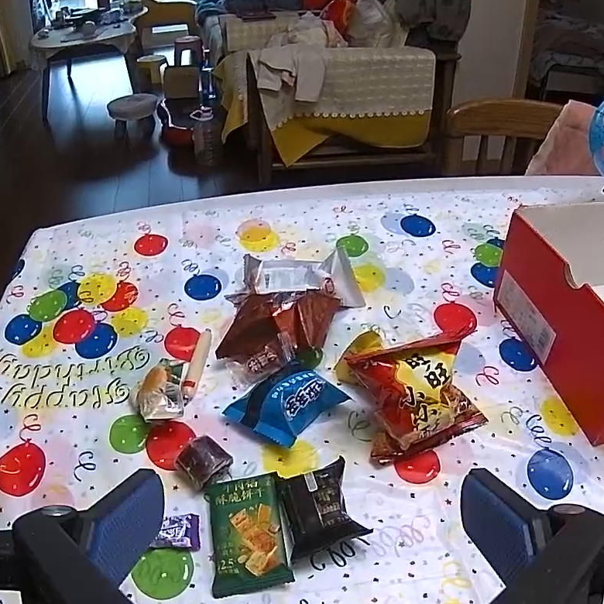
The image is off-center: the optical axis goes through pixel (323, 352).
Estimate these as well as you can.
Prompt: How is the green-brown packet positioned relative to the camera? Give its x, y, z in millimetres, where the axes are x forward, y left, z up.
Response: (367, 43, -133)

